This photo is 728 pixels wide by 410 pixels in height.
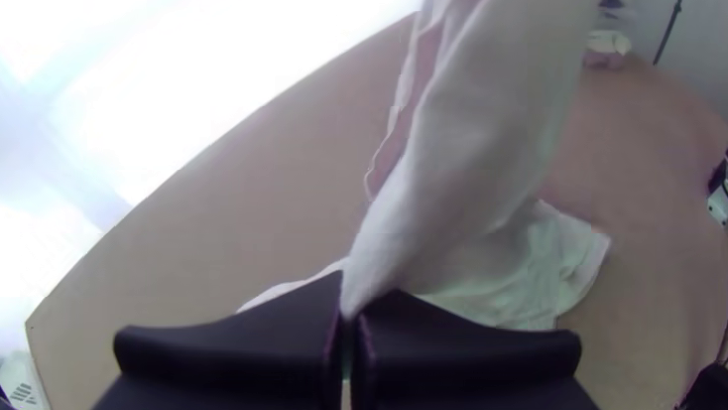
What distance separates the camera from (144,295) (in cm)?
35.2

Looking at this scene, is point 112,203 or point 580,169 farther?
point 112,203

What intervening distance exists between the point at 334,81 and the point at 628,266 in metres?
0.488

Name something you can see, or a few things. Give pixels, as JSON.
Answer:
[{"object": "shirt", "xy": [458, 175]}]

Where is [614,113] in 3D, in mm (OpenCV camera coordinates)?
(404, -139, 426)

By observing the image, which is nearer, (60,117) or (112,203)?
(60,117)

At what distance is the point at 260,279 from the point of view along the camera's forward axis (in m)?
0.355

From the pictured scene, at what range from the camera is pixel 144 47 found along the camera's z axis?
45.6 centimetres

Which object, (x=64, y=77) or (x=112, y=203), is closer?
(x=64, y=77)

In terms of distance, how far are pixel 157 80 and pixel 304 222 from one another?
16.42 inches

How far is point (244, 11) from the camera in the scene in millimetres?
551

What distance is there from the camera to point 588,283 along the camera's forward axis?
305mm

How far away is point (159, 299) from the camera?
34.9cm

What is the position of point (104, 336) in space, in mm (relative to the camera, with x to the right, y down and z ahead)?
(-331, 175, 325)

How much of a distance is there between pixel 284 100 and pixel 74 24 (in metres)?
0.387

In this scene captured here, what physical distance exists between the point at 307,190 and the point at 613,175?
40.8 cm

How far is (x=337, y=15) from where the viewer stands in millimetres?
705

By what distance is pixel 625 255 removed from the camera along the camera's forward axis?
31.7 cm
